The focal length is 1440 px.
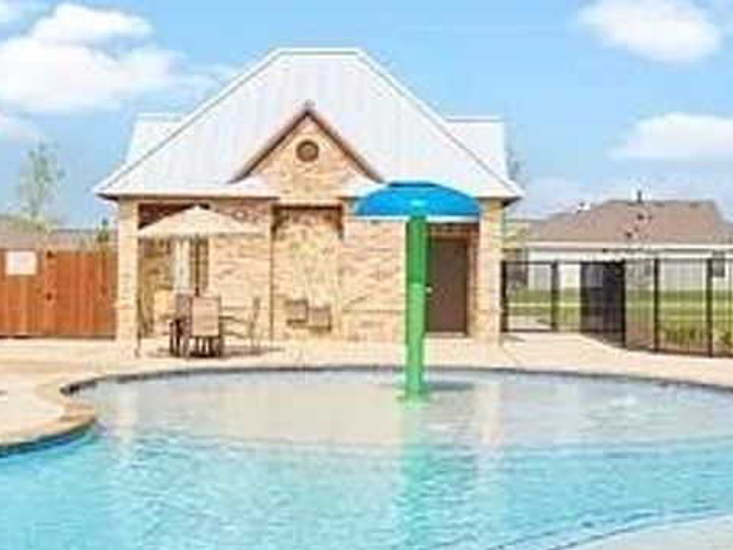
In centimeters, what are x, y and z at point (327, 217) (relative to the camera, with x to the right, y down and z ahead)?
(-80, -119, 2984)

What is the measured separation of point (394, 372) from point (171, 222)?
5078 millimetres

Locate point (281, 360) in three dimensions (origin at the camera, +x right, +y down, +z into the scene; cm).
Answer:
(-142, 142, 2407)

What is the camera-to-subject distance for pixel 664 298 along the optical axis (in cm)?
4202

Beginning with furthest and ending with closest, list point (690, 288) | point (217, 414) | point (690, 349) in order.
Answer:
point (690, 288)
point (690, 349)
point (217, 414)

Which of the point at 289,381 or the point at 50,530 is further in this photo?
the point at 289,381

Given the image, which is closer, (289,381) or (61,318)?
(289,381)

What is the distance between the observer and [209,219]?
84.0 feet

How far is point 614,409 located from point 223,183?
43.9 ft

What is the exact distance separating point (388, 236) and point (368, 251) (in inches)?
20.3

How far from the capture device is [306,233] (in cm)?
2973

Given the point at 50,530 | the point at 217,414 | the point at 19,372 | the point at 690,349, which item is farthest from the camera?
the point at 690,349

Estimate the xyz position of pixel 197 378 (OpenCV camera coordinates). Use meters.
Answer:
(-2.57, 1.58, 21.95)

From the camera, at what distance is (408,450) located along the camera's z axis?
13.9m

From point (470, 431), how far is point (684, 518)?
5.29 m

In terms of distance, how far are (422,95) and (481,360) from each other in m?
9.51

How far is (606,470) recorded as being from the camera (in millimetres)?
13084

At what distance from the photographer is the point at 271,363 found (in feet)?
76.6

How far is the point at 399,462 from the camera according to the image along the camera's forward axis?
13.1 meters

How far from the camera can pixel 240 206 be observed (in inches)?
1154

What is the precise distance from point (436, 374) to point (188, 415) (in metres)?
6.78

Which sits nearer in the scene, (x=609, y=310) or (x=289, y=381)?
(x=289, y=381)

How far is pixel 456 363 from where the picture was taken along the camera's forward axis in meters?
24.0
